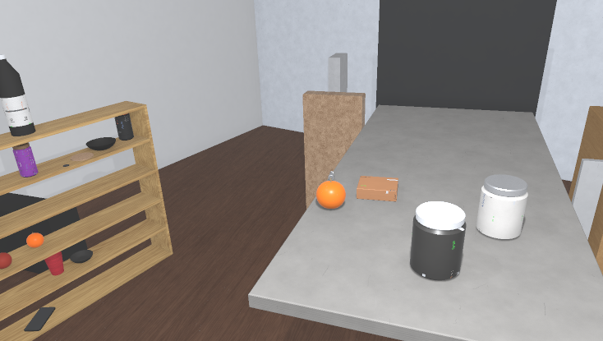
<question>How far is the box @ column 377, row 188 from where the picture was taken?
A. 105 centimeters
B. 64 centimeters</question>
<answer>A. 105 centimeters</answer>
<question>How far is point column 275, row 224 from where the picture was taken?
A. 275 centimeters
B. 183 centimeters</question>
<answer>A. 275 centimeters</answer>
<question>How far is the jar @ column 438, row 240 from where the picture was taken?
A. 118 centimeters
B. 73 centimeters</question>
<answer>B. 73 centimeters</answer>
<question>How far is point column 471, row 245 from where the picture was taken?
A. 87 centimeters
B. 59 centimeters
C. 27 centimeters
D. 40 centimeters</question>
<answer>A. 87 centimeters</answer>
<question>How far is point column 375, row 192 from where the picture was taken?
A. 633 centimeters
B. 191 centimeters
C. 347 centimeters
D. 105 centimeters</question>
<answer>D. 105 centimeters</answer>
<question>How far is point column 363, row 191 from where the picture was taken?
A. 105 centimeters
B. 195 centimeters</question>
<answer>A. 105 centimeters</answer>
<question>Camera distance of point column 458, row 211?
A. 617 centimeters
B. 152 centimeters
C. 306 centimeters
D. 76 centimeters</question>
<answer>D. 76 centimeters</answer>
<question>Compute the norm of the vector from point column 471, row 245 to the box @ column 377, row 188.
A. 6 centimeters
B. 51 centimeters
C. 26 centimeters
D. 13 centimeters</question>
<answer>C. 26 centimeters</answer>
